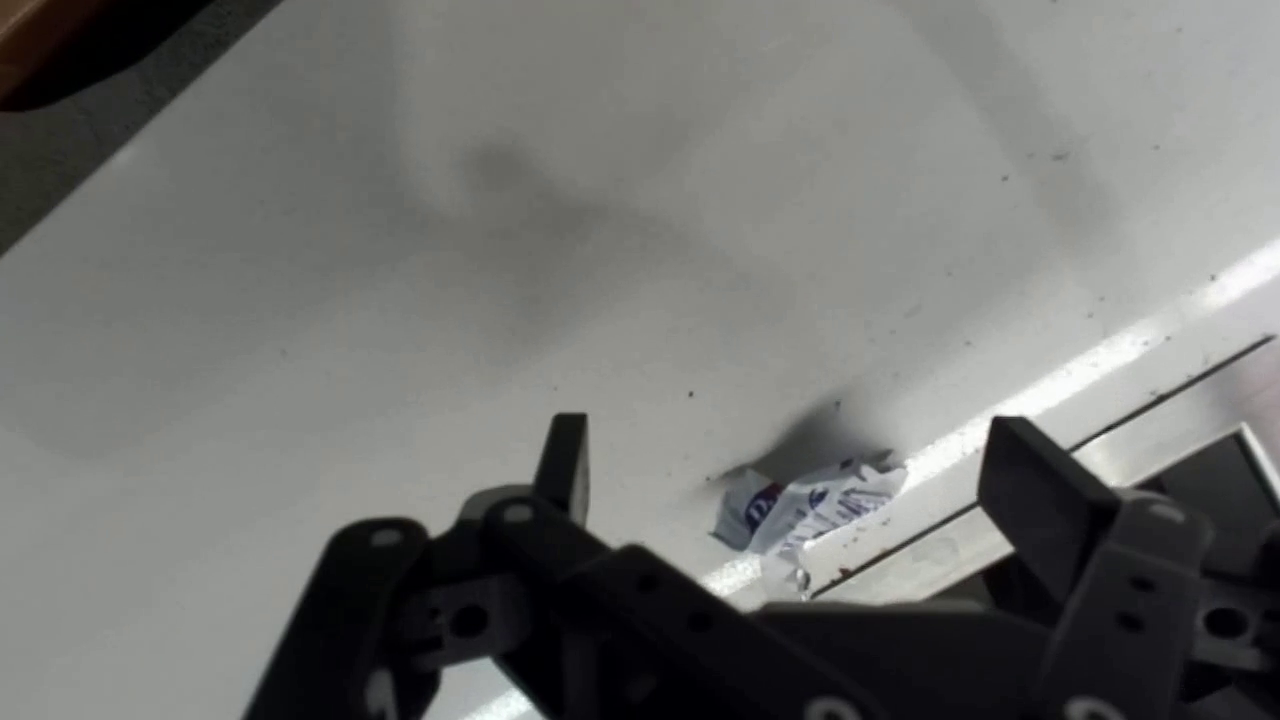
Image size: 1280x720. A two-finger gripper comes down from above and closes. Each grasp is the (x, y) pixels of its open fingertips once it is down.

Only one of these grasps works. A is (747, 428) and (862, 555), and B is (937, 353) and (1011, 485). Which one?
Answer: A

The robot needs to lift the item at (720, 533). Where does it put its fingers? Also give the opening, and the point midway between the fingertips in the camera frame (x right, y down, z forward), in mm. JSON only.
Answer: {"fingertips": [[771, 430], [838, 558]], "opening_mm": 41, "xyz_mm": [43, 35, 194]}

